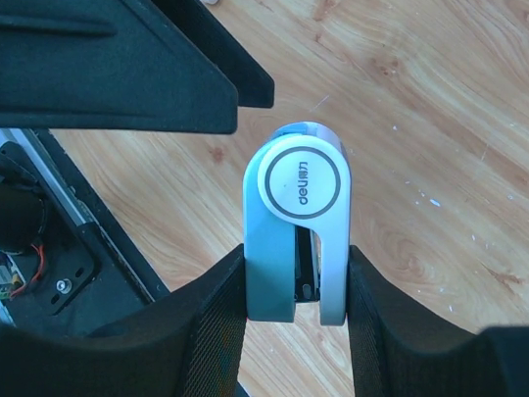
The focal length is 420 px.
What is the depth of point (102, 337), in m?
0.067
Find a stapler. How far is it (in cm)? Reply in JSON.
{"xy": [296, 176], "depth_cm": 11.6}
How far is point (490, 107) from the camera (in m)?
0.330
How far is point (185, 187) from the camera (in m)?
0.393
